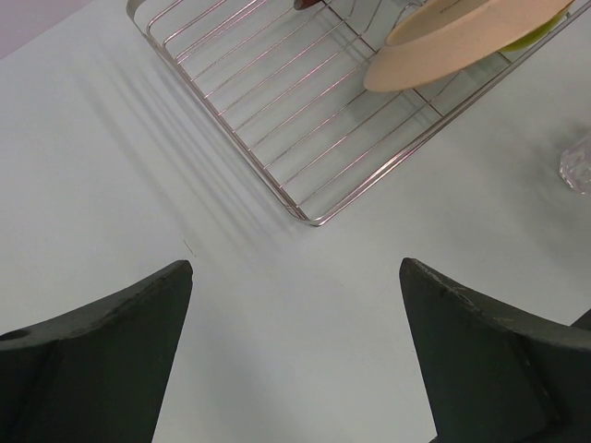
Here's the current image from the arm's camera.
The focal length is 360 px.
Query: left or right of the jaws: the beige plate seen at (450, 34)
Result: Right
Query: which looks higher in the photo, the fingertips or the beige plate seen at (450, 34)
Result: The beige plate seen at (450, 34)
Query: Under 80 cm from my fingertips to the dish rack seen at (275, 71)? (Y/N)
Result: Y
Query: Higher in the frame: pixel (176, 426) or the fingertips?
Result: The fingertips
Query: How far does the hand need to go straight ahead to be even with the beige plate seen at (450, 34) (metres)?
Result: 0.21 m
